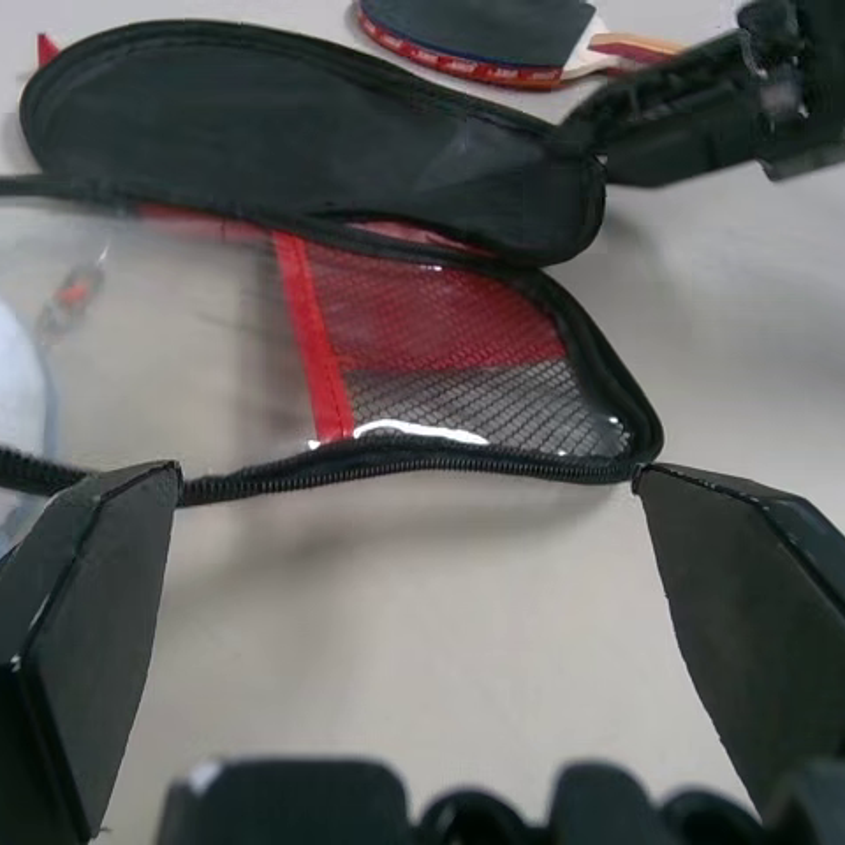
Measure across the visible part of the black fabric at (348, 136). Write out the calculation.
Actual span ≈ 26.2 cm
Edge pixels: (33, 79), (602, 182)
Span in pixels = sqrt((602 - 33)^2 + (182 - 79)^2) = 578 px
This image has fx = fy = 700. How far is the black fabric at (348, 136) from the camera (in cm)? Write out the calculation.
Distance = focal length * actual span / span in pixels = 700 * 26.2 / 578 = 31.7 cm
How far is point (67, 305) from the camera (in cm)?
24.1
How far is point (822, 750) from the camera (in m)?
0.064
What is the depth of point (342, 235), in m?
0.261
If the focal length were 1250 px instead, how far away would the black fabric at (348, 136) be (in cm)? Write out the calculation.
Distance = focal length * actual span / span in pixels = 1250 * 26.2 / 578 = 56.7 cm
